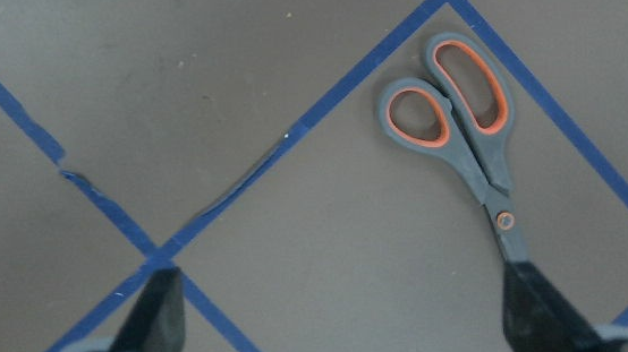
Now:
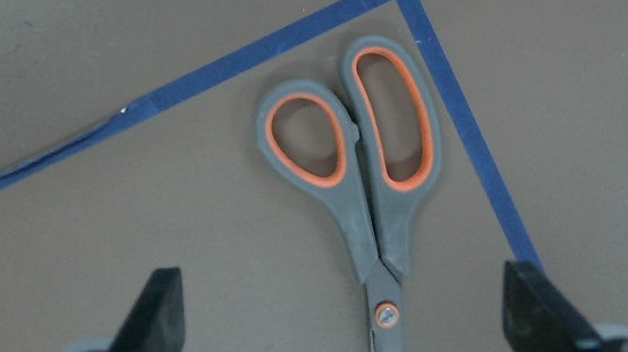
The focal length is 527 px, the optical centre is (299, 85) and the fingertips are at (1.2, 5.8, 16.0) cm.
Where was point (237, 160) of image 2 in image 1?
[372, 146]
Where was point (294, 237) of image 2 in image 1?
[425, 186]
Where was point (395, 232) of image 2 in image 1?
[495, 163]
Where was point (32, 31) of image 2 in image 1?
[209, 101]
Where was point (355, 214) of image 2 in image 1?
[464, 158]
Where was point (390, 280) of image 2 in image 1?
[500, 196]
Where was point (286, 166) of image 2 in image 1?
[408, 141]
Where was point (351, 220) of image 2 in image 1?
[463, 163]
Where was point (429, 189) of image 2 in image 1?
[510, 127]
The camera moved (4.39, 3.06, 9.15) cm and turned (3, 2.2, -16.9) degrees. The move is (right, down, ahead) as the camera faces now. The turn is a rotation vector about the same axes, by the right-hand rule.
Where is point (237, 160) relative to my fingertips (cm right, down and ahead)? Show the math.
In image 1: (372, 146)
Lens distortion: small
Without the rotation = (372, 146) rotated by (-3, -2.2, 16.9) degrees = (327, 189)
Parallax in x = 327 − 237 = 90 px
Pixels from centre = 327 − 299 = 28 px
Depth = (focal length × move right − pixels from centre × move ahead) / parallax = (527 × 4.39 − 28 × 9.15) / 90 = (2313.53 − 256.2) / 90 = 2057.33 / 90 = 22.9 cm
Right of the camera = (x − centre x) × depth / focal length = (237 − 299) × 22.9 / 527 = -2.7 cm
Down from the camera = (y − centre y) × depth / focal length = (160 − 85) × 22.9 / 527 = 3.3 cm
From the fingertips = (right, down, depth) − fingertips = (-2.7, 3.3, 22.9) − (1.2, 5.8, 16.0) = (-3.9, -2.5, 6.9) cm
Would closing now pinch that exact spot? no
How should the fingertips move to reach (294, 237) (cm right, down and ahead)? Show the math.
In image 1: (425, 186)
Lens distortion: small
Without the rotation = (425, 186) rotated by (-3, -2.2, 16.9) degrees = (367, 243)
Parallax in x = 367 − 294 = 73 px
Pixels from centre = 367 − 299 = 68 px
Depth = (focal length × move right − pixels from centre × move ahead) / parallax = (527 × 4.39 − 68 × 9.15) / 73 = (2313.53 − 622.2) / 73 = 1691.33 / 73 = 23.2 cm
Right of the camera = (x − centre x) × depth / focal length = (294 − 299) × 23.2 / 527 = -0.2 cm
Down from the camera = (y − centre y) × depth / focal length = (237 − 85) × 23.2 / 527 = 6.7 cm
From the fingertips = (right, down, depth) − fingertips = (-0.2, 6.7, 23.2) − (1.2, 5.8, 16.0) = (-1.4, 0.9, 7.2) cm
Would closing now pinch that exact spot? no
